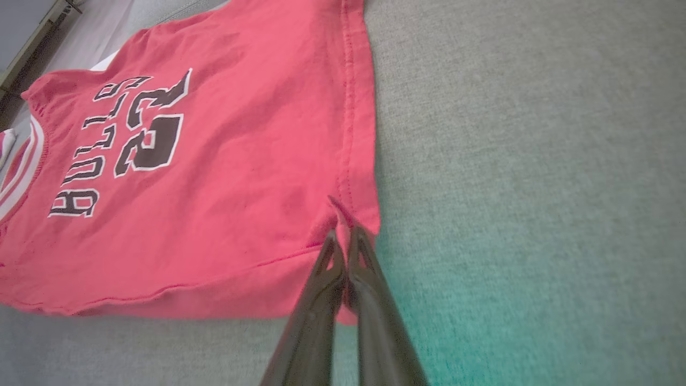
- depth of the surface at (x=542, y=236)
[A] 0.078 m [B] 0.161 m [C] 0.112 m
- [C] 0.112 m
- Can you tell how far the surface at (x=463, y=115) is from the camera?
[A] 0.044 m [B] 0.139 m [C] 0.078 m
- [B] 0.139 m
- How far away from the viewer does the surface at (x=488, y=210) sit?
[A] 0.181 m [B] 0.271 m [C] 0.121 m [D] 0.406 m
- [C] 0.121 m
- Depth to the surface at (x=502, y=260), please.
[A] 0.059 m [B] 0.219 m [C] 0.113 m
- [C] 0.113 m
- In this picture, how far from the camera is the surface at (x=319, y=288)?
[A] 0.076 m [B] 0.137 m [C] 0.042 m
- [A] 0.076 m
- Judge whether the surface at (x=483, y=304) lies more than 0.2 m away from the camera.
[A] No [B] Yes
- [A] No
- How distant is the surface at (x=483, y=304) from the surface at (x=319, y=288)?
[A] 0.016 m [B] 0.046 m [C] 0.077 m [D] 0.027 m
- [C] 0.077 m
